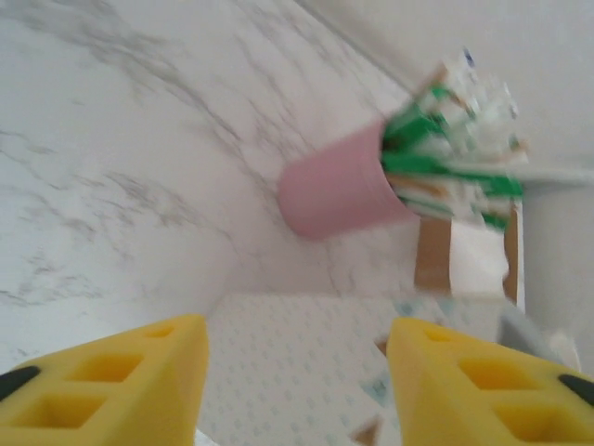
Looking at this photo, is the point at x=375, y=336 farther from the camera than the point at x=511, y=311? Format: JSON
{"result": true}
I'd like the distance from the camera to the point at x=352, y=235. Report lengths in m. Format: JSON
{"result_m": 0.490}
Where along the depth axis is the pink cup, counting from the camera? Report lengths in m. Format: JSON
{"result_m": 0.353}
